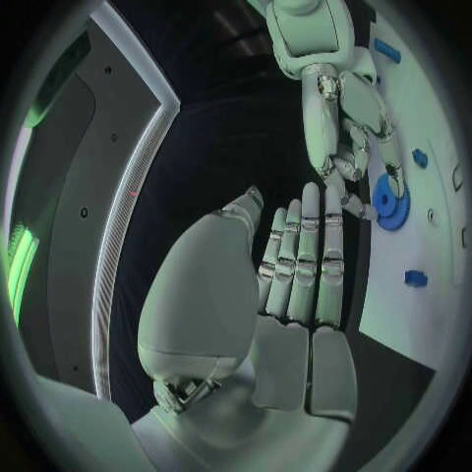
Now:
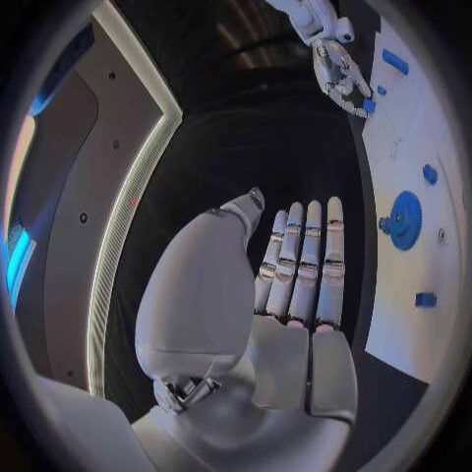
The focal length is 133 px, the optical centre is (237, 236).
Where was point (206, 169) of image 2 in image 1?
[206, 158]
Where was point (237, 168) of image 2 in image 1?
[236, 157]
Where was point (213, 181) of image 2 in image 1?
[212, 170]
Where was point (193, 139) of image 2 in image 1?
[191, 128]
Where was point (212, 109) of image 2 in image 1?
[211, 98]
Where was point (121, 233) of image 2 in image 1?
[122, 225]
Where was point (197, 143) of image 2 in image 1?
[195, 132]
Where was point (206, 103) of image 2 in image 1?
[204, 92]
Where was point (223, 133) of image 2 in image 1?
[222, 122]
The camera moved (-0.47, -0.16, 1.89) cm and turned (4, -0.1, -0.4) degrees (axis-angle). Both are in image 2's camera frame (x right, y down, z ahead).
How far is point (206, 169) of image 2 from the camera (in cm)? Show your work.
Match in image 1: (206, 158)
Lens distortion: too large to triangulate
Depth ≈ 93.6 cm
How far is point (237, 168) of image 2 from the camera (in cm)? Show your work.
Match in image 1: (236, 157)
Lens distortion: too large to triangulate
Depth ≈ 83.3 cm
